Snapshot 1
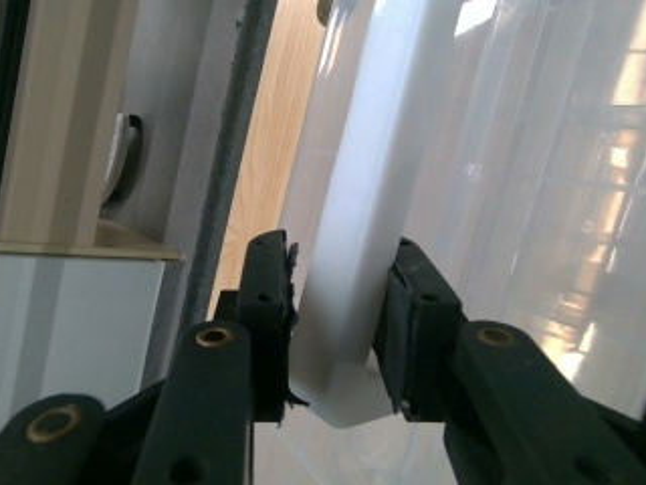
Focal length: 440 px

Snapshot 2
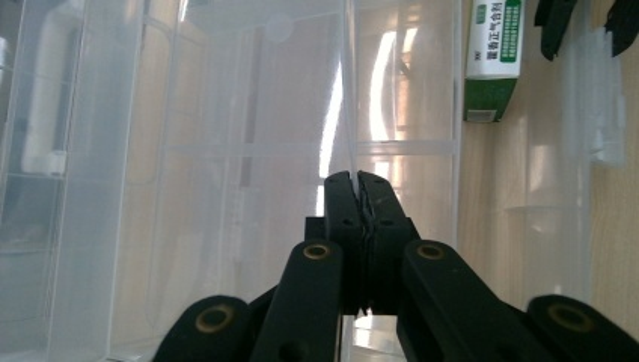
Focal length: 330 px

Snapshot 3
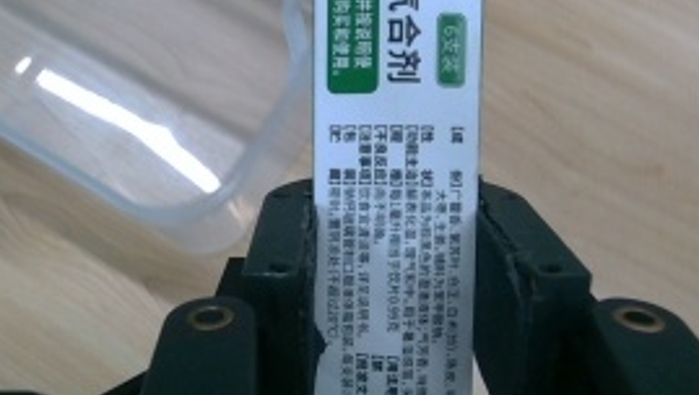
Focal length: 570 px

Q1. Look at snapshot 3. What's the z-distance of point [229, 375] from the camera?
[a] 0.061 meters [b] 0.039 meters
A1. [a] 0.061 meters

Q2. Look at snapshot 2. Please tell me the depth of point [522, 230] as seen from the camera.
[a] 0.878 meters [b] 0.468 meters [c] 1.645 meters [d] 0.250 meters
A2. [d] 0.250 meters

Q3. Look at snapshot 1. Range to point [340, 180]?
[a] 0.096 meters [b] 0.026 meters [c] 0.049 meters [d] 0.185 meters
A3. [a] 0.096 meters

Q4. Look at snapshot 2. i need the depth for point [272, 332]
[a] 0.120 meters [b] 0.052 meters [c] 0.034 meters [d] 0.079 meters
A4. [b] 0.052 meters

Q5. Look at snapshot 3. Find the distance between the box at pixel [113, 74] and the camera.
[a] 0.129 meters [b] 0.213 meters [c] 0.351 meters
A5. [c] 0.351 meters

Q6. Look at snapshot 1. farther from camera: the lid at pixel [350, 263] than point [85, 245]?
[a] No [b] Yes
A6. [a] No

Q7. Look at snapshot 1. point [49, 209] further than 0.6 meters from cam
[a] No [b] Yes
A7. [b] Yes

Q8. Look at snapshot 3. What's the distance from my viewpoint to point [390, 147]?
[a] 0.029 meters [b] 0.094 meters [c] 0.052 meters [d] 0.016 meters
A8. [b] 0.094 meters

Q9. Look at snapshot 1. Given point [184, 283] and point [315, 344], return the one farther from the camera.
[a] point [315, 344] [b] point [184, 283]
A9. [b] point [184, 283]

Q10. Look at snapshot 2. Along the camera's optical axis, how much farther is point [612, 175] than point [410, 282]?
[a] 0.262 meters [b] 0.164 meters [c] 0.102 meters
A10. [b] 0.164 meters

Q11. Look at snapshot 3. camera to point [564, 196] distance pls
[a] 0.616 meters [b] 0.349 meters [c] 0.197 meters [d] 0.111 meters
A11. [b] 0.349 meters

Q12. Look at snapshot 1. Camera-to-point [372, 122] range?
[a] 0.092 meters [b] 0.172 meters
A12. [a] 0.092 meters

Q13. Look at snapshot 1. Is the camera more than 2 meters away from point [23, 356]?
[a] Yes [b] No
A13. [b] No

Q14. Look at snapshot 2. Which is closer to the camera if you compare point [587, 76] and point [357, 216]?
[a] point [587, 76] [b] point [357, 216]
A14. [b] point [357, 216]

